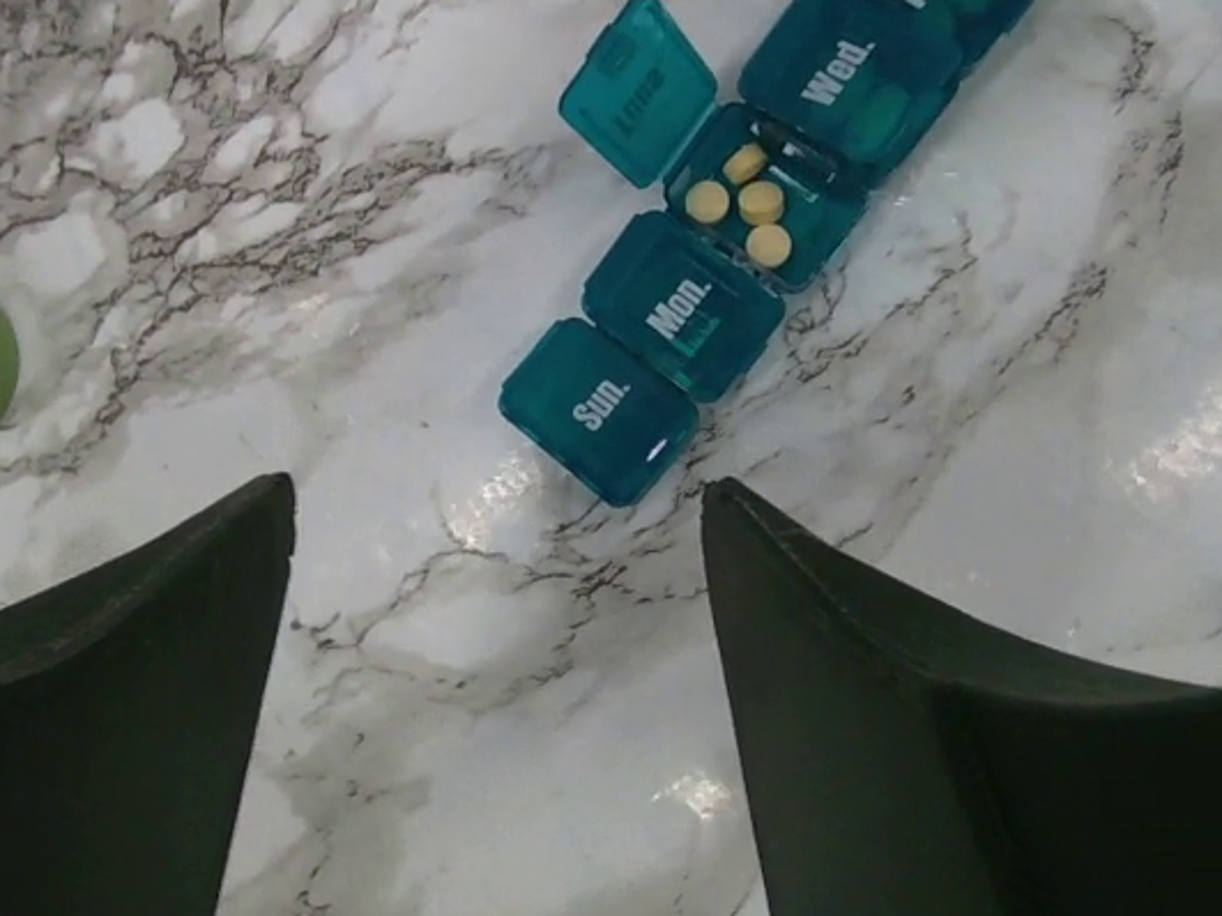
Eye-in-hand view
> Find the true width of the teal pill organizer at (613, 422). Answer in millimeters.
27
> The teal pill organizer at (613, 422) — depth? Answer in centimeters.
19.6
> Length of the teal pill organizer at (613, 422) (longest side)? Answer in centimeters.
4.0
